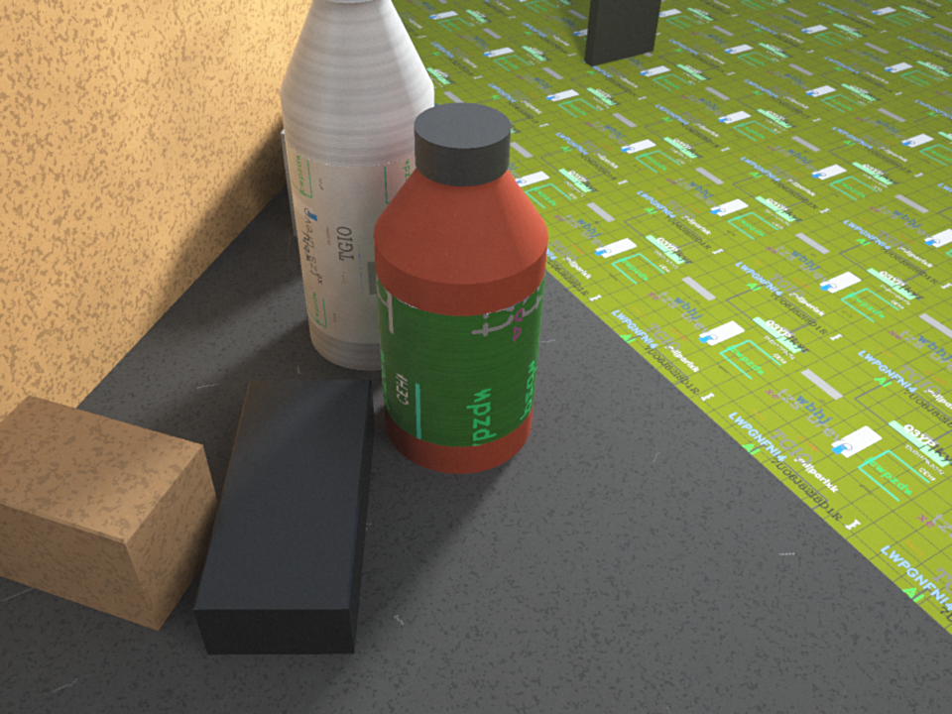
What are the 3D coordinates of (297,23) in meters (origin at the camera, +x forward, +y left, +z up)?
(0.471, 0.092, 0.173)

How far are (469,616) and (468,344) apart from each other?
0.09 metres

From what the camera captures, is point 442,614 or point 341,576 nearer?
point 341,576

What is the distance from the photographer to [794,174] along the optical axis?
5.887 feet

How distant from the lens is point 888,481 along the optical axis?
3.923 feet

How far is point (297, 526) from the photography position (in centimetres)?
29.0

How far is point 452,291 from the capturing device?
0.939 ft

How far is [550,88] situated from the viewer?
205.8 cm

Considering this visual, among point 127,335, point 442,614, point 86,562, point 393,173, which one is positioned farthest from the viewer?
point 127,335

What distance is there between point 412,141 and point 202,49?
13.1cm

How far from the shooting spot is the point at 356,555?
29.0 centimetres

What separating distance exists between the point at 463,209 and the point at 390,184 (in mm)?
58

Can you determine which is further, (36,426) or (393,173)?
(393,173)

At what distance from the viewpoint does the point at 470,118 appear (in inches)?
11.16

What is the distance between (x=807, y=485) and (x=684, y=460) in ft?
3.01

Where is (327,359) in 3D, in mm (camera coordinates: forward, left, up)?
(390, 64, -1)

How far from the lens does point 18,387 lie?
1.085 feet
